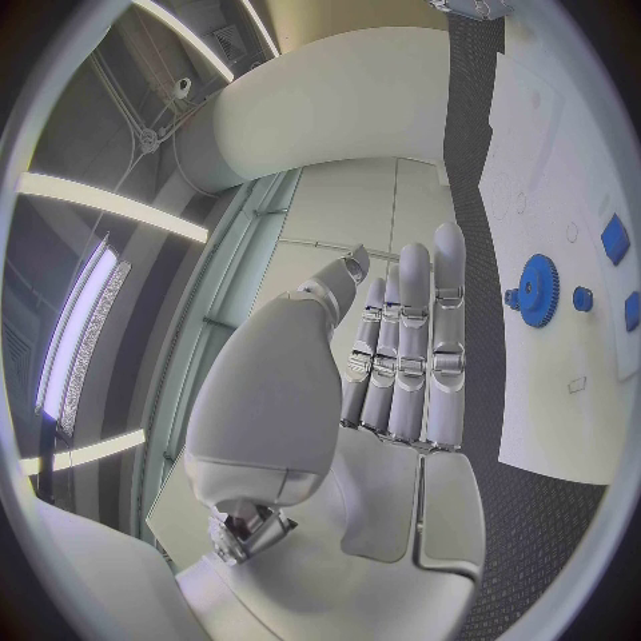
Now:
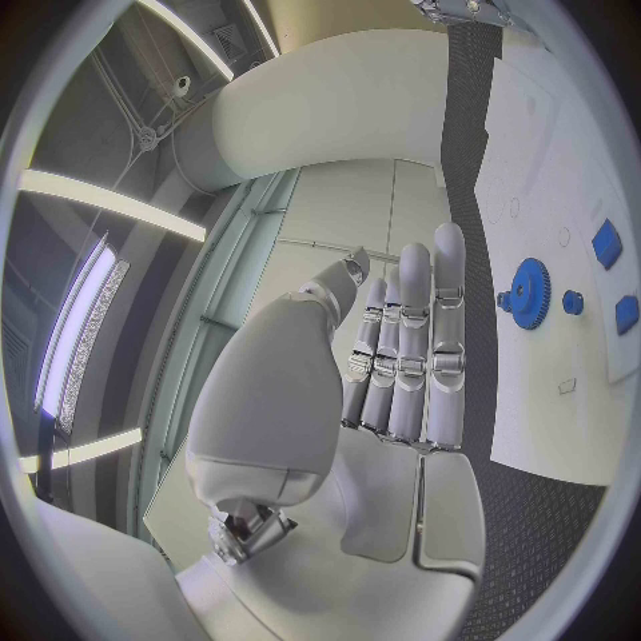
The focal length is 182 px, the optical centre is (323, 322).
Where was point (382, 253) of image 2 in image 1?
[384, 251]
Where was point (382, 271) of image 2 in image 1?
[385, 270]
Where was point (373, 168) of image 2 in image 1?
[375, 167]
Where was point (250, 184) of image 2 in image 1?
[252, 185]
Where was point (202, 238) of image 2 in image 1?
[204, 239]
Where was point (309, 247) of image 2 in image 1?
[311, 247]
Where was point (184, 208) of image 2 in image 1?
[186, 210]
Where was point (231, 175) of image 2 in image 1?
[233, 176]
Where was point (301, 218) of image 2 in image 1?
[303, 218]
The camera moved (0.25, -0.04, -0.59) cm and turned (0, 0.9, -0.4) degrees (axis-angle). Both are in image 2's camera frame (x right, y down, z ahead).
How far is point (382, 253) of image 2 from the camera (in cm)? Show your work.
Same point in image 1: (384, 251)
Lens distortion: too large to triangulate
Depth ≈ 114.7 cm
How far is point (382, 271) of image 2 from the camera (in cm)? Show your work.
Same point in image 1: (385, 270)
Lens distortion: too large to triangulate
Depth ≈ 110.1 cm
